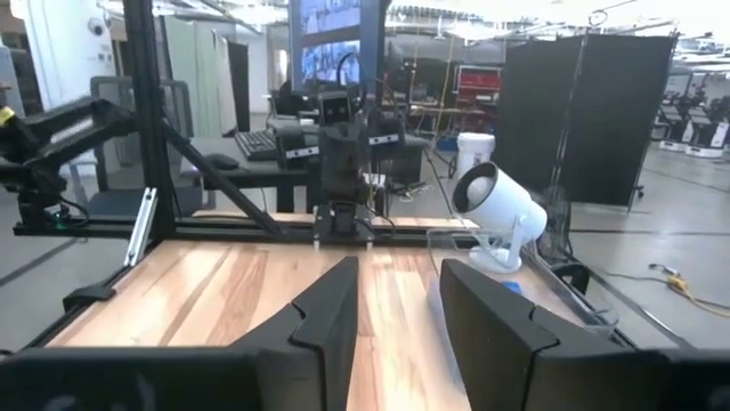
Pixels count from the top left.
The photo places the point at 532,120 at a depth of 383 cm.
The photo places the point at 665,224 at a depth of 372 cm.
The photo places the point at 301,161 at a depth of 57 cm.
